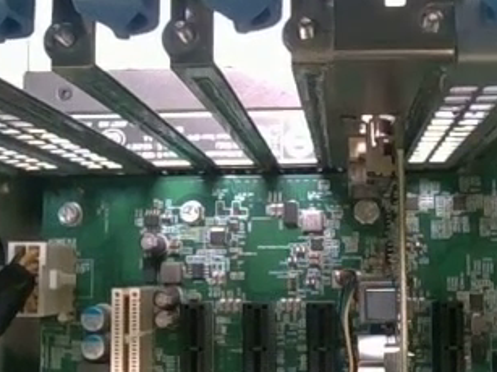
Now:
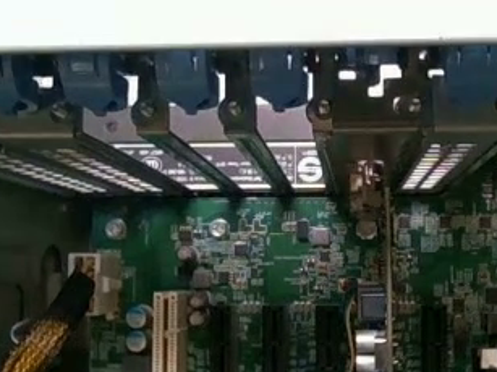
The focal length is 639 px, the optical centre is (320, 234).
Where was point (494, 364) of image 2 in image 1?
out of view
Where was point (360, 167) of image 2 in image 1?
[363, 125]
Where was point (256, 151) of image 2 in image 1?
[225, 106]
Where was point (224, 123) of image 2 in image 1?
[171, 55]
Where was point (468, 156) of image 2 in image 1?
[496, 108]
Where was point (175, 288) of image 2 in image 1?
[139, 284]
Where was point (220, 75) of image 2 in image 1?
out of view
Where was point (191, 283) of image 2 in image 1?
[159, 278]
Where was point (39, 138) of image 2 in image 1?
out of view
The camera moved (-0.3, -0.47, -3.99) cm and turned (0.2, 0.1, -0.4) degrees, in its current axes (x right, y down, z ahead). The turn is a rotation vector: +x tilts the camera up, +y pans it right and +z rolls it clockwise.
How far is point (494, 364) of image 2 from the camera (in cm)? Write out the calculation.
Same point in image 1: out of view, so can't triangulate
Depth ~ 22.8 cm
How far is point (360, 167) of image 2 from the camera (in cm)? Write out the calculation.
Same point in image 1: (363, 125)
Lens distortion: small
Corrected for the turn = (363, 125) rotated by (-0.2, -0.1, 0.4) degrees = (363, 128)
Disparity in y = 128 - 167 = -39 px
Pixels from centre = 128 - 234 = -106 px
Depth = (focal length * move down - pixels from centre * move ahead) / disparity = (639 * (-0.47) - (-106) * (-3.99)) / (-39) = (-300.33 - 422.94) / (-39) = -723.27 / (-39) = 18.5 cm
